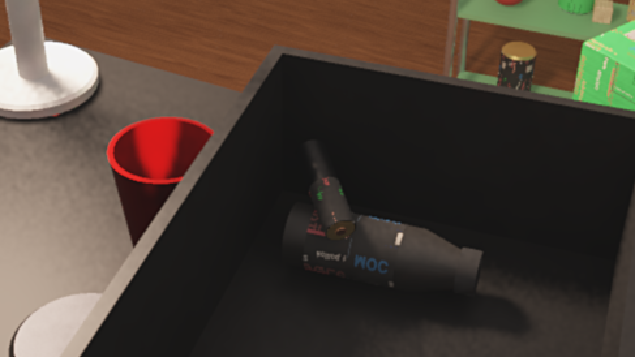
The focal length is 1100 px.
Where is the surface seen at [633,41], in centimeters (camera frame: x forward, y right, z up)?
(74.5, 21.4, 9.3)

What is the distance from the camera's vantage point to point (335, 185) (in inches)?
28.13

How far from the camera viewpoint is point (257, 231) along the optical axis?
0.771m

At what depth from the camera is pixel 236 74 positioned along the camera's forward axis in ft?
8.105

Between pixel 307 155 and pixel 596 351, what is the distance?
8.80 inches

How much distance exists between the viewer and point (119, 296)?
1.812 ft

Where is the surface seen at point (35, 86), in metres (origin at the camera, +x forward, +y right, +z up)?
(0.897, -0.228, 0.074)

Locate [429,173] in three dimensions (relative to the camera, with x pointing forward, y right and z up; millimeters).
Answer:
(763, 78, 3)

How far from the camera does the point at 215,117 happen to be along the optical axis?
2.925 ft

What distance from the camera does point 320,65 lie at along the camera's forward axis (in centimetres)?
73.8

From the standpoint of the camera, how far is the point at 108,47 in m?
2.553

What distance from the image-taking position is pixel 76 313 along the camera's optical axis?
663 millimetres

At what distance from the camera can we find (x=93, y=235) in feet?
2.538
